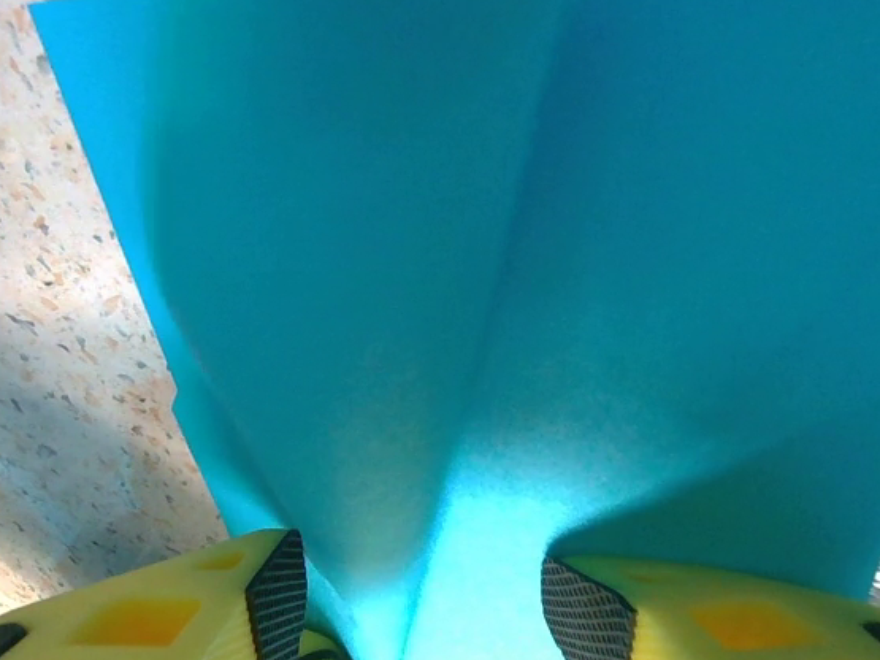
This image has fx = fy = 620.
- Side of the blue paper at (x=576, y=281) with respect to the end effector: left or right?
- Right.
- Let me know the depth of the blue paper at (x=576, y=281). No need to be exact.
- 64 millimeters.
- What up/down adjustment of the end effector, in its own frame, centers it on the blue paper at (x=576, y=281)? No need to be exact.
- Up 48 millimeters.
